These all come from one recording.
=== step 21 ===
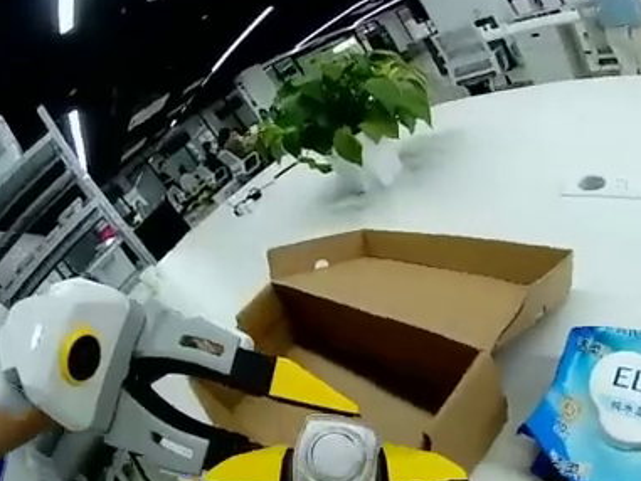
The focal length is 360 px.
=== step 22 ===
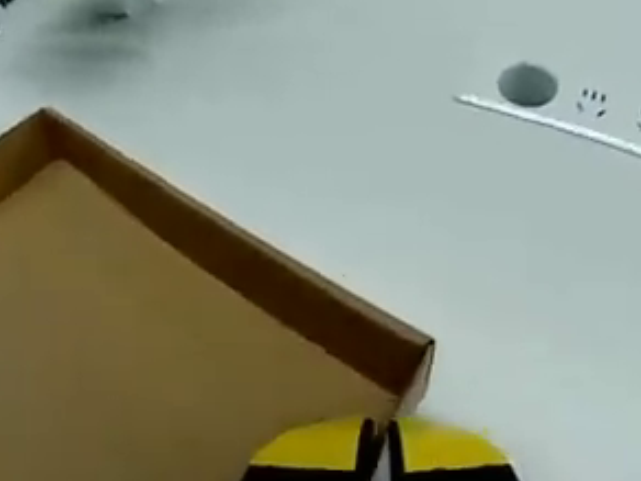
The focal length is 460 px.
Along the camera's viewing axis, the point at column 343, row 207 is 26.6 cm out.
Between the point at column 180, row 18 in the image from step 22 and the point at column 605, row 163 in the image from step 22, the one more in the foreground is the point at column 605, row 163 in the image from step 22.
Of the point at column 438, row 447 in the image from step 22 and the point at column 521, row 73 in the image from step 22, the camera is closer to the point at column 438, row 447 in the image from step 22.
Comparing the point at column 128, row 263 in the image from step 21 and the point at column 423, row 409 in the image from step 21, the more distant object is the point at column 128, row 263 in the image from step 21.
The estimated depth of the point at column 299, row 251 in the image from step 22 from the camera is 26.0 cm.
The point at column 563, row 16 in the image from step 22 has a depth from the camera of 29.4 cm.
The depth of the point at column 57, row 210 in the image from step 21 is 314.5 cm.
